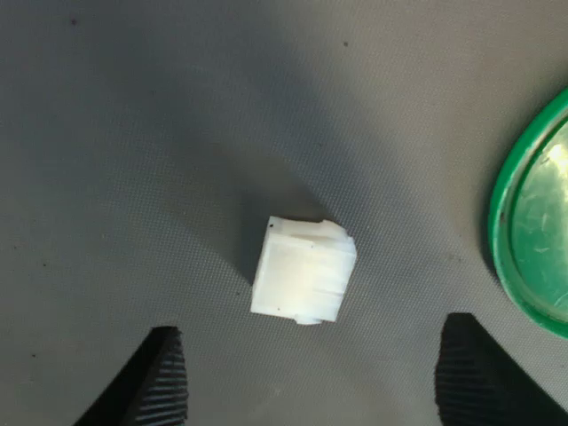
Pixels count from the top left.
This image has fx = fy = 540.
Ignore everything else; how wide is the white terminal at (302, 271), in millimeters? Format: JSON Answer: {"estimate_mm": 25}
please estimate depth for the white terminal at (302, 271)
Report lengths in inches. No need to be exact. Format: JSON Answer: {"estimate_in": 6}
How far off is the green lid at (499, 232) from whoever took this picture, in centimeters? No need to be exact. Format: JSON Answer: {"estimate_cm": 15}
